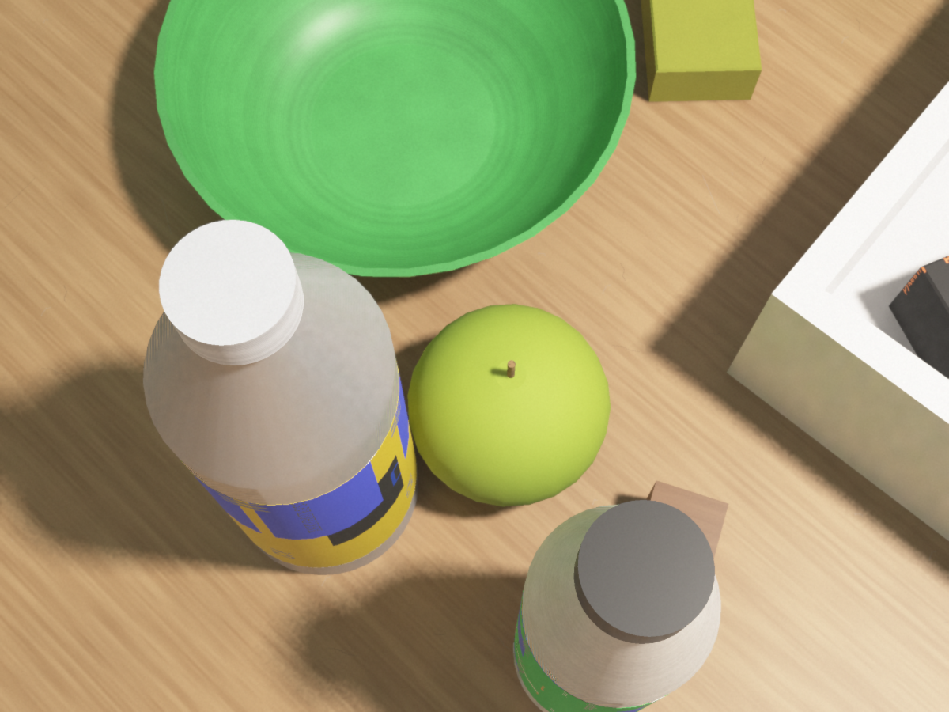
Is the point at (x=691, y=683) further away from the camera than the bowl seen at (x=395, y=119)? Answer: no
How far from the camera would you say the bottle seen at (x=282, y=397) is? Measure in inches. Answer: 11.4 inches
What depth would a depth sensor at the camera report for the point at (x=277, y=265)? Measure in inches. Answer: 10.6 inches
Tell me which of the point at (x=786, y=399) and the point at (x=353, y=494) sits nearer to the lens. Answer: the point at (x=353, y=494)
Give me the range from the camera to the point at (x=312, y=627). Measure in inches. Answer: 16.6 inches
